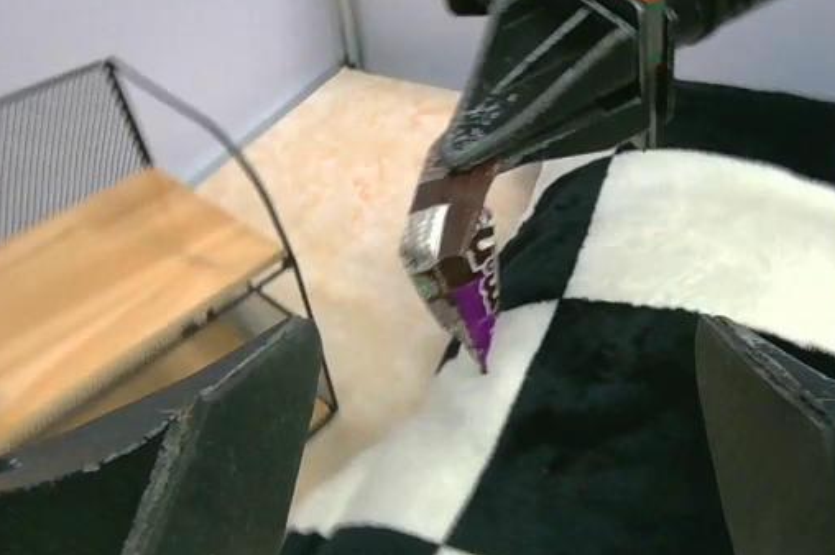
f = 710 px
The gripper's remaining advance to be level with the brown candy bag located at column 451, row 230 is eight centimetres.
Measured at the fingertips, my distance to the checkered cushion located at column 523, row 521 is eighteen centimetres.
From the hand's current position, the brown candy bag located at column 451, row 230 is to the left.
